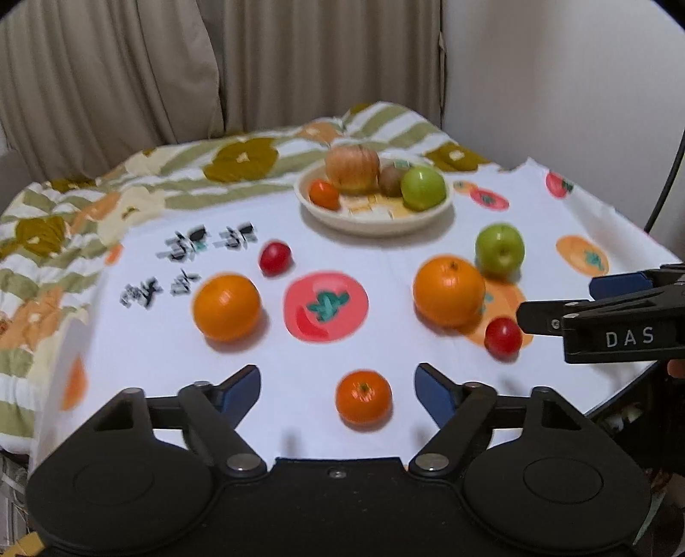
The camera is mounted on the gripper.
[request] Ignore everything else; how wide is the small orange at column 362, row 393 in inches? Digits only.
[reply] 1.4
[request] How far apart are the red cherry tomato at column 503, row 333 and the orange fruit at column 227, row 304 in real space, point to point in inches? Digits only.
[reply] 8.4
[request] I'd like the distance from the camera to the green apple at column 422, row 186. I need it in inches. Digits only.
[reply] 13.7
[request] The small orange at column 362, row 393 — depth in inches? Digits only.
[reply] 7.5
